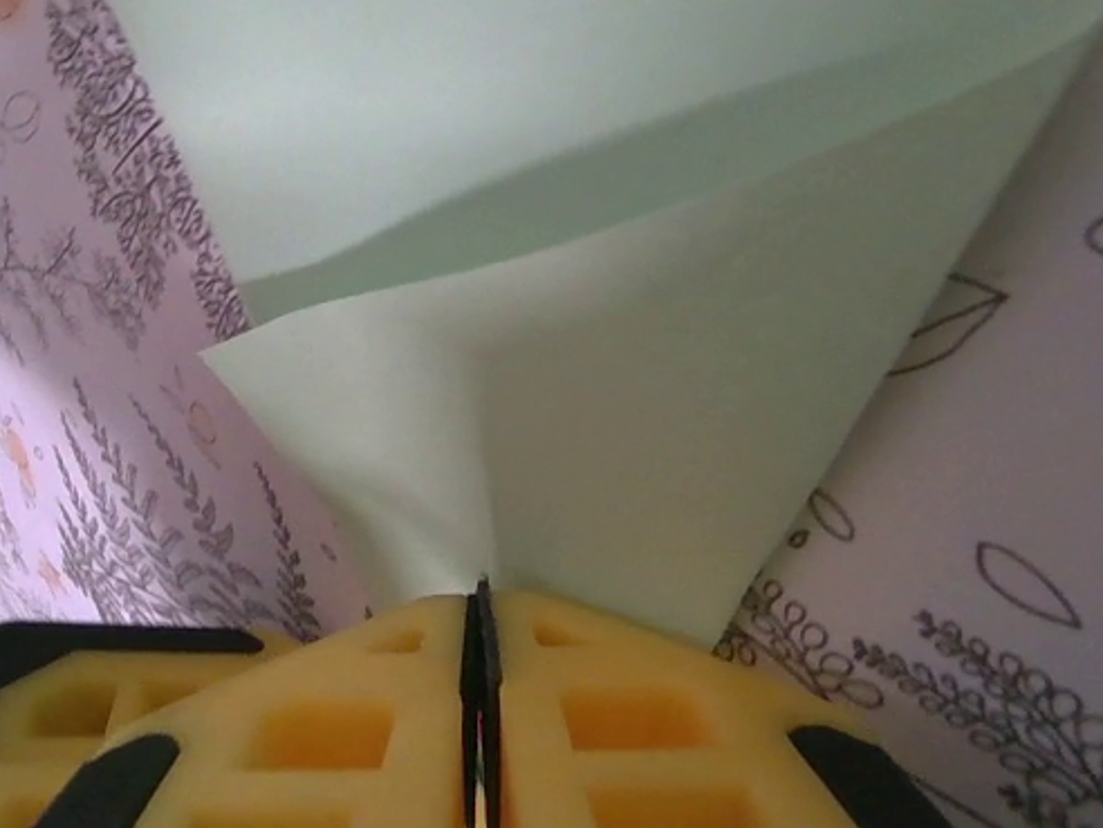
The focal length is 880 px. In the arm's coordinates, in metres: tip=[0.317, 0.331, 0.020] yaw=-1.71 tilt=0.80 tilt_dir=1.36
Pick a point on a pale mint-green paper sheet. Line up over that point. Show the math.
Pale mint-green paper sheet: at (599, 95)
Where the gripper would land: (524, 598)
Gap right in the image ≈ 0.009 m
Gap up in the image ≈ 0.057 m
Image right, in the arm's axes = (cos(yaw), sin(yaw)) = (cos(-1.71), sin(-1.71)) = (-0.139, -0.990)
Image up, in the arm's axes = (-sin(yaw), cos(yaw)) = (0.990, -0.139)
Move = gap right × image right + gap up × image up = 0.009 × (-0.139, -0.990) + 0.057 × (0.990, -0.139) = (0.055, -0.017) m
Target = tip + move = (0.317, 0.331) + (0.055, -0.017) = (0.372, 0.314) m
Distance to move = √(0.055² + (-0.017)²) = 0.058 m
Already lined up (within 0.02 m)? 0.058 ≥ 0.02, so no
